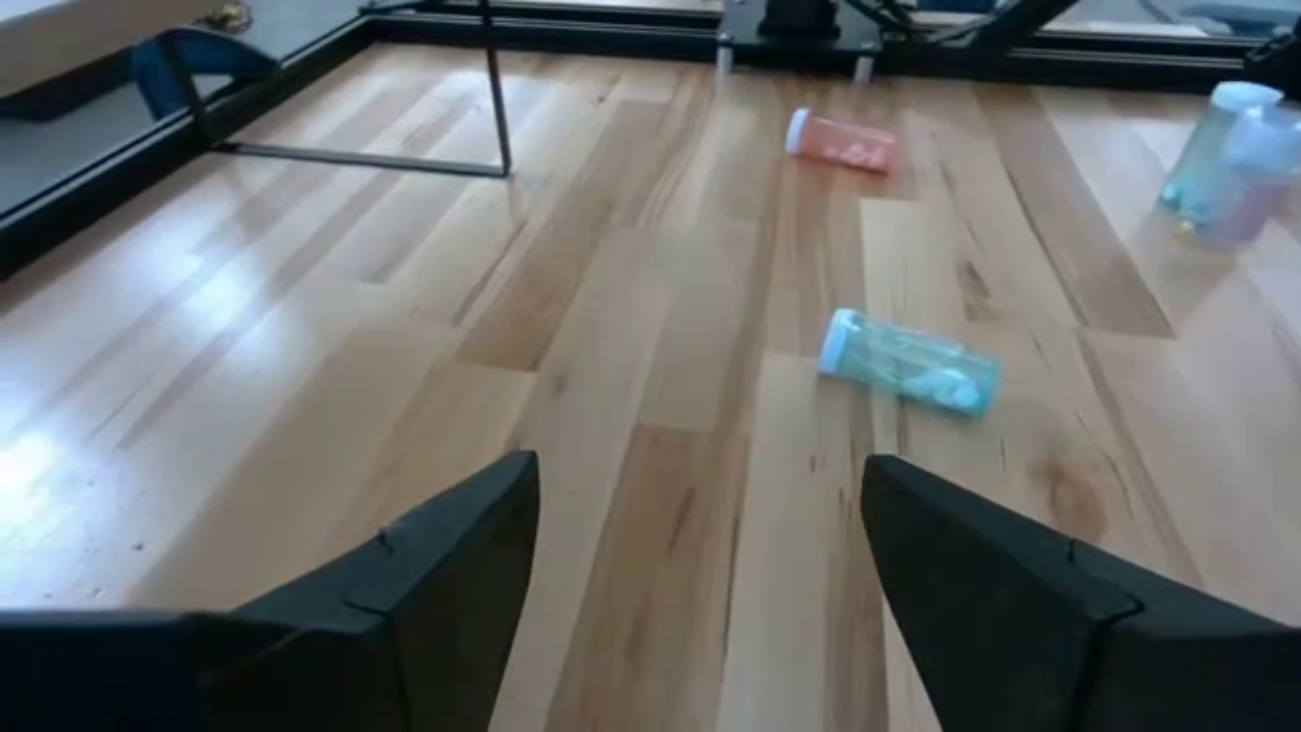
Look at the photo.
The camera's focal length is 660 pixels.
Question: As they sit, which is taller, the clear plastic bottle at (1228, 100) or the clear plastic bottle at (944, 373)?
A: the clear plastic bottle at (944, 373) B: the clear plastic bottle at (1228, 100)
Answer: B

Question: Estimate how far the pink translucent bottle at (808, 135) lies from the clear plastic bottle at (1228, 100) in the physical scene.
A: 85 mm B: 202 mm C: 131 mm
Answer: B

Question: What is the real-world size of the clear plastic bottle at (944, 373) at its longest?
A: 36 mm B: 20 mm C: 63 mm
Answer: C

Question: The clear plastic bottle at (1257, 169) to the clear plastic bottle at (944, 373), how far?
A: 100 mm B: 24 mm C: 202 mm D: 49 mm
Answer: C

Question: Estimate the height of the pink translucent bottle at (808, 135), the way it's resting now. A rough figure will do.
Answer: 21 mm

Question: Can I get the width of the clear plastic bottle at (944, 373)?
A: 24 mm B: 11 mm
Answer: A

